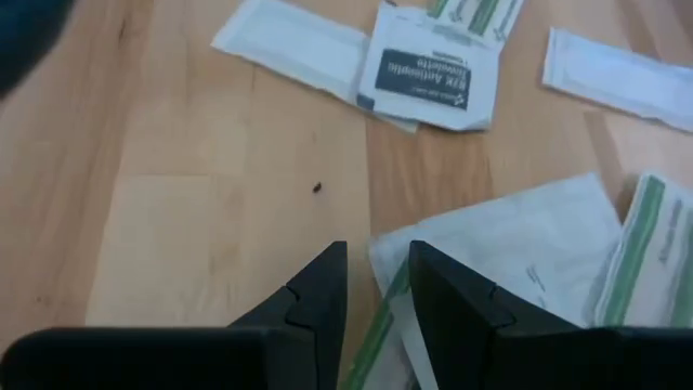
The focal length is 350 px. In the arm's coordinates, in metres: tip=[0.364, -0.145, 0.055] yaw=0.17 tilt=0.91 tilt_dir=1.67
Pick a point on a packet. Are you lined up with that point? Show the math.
Packet: pixel (509, 255)
Where the gripper would land if lowered vertically: (378, 265)
Error right in the image ≈ 0.045 m
Error up in the image ≈ 0.006 m
Image right, in the arm's axes = (cos(yaw), sin(yaw)) = (cos(0.17), sin(0.17)) = (0.986, 0.169)
Image up, in the arm's axes = (-sin(yaw), cos(yaw)) = (-0.169, 0.986)
Move = error right * image right + error up * image up = 0.045 * (0.986, 0.169) + 0.006 * (-0.169, 0.986) = (0.043, 0.014) m
Goal = tip + move = (0.364, -0.145) + (0.043, 0.014) = (0.407, -0.131) m
Length of the move = sqrt(0.043^2 + 0.014^2) = 0.045 m
Lined up (within 0.02 m)? 0.045 >= 0.02, so no
